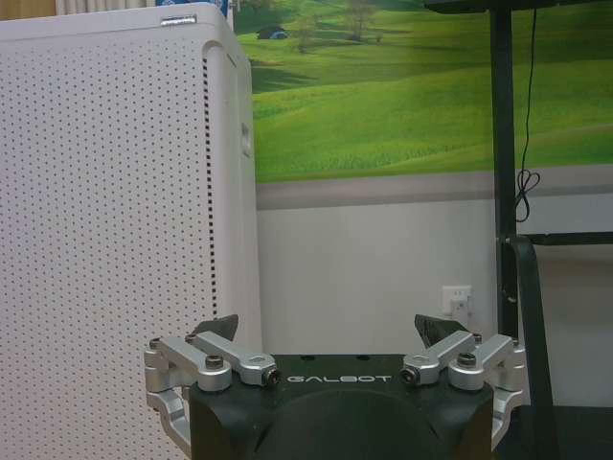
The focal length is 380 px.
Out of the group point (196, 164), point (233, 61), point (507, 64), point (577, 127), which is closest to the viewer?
point (196, 164)

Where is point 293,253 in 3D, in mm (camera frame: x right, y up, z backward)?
(-43, -54, -1176)

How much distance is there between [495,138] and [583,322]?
60.8 cm

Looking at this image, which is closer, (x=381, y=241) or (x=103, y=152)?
(x=103, y=152)

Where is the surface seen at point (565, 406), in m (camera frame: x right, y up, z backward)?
(0.742, -0.489, -1.075)

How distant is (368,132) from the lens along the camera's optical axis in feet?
3.738

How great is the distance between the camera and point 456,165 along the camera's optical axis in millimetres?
1116

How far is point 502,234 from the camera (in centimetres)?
99.0

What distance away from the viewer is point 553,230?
1095 millimetres

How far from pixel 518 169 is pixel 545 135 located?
0.397 feet

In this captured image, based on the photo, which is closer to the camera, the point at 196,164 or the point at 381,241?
the point at 196,164

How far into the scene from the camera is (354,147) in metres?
1.145

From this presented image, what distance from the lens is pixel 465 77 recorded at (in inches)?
43.47

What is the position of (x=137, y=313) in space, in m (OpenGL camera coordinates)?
(-0.327, -0.149, -0.724)

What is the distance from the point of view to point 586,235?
81.3 cm

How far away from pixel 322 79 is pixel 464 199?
56.1 cm

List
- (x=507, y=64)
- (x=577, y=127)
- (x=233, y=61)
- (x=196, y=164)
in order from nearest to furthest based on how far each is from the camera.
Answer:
(x=196, y=164) → (x=233, y=61) → (x=507, y=64) → (x=577, y=127)

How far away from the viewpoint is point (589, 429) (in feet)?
3.141

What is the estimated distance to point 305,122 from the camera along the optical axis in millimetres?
1157

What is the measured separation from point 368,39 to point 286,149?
0.411 metres

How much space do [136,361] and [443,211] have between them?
0.896 meters

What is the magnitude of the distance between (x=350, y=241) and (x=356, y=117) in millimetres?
378

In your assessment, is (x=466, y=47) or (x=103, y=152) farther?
(x=466, y=47)
